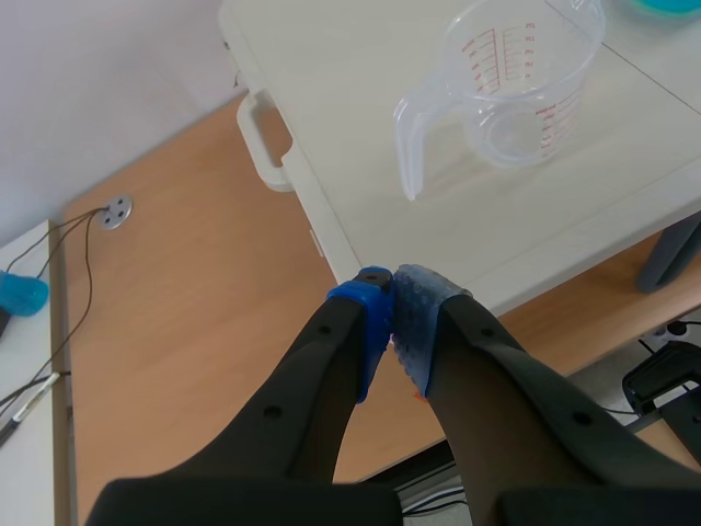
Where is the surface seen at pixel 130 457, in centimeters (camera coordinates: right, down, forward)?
(-29.5, 24.6, 56.3)

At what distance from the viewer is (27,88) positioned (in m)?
0.67

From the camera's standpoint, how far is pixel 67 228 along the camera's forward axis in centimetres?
80.8

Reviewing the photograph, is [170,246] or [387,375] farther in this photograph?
[170,246]

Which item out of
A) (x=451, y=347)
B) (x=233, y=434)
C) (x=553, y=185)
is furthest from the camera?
(x=553, y=185)

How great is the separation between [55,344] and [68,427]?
0.469 ft

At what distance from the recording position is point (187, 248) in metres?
0.69

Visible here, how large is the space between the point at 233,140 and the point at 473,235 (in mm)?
582

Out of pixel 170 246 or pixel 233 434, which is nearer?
pixel 233 434

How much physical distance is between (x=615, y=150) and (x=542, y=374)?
28.6 cm

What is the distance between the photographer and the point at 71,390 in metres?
0.65

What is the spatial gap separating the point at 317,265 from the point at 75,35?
50.6 cm

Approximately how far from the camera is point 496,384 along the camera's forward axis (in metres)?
0.08

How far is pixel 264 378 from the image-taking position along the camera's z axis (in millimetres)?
555

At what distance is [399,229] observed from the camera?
325 millimetres

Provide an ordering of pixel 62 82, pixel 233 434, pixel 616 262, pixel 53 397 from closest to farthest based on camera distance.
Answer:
pixel 233 434, pixel 616 262, pixel 53 397, pixel 62 82

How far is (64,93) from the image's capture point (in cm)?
69.4

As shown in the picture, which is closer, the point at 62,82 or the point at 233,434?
the point at 233,434

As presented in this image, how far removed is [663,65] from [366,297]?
33.9 cm

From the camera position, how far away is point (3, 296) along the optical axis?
2.261ft

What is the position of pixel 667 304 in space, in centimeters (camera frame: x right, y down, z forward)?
(32.5, 3.4, 44.2)

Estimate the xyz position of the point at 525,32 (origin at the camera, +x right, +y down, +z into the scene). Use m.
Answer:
(0.115, -0.161, 0.286)

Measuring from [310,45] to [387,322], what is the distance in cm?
41.9
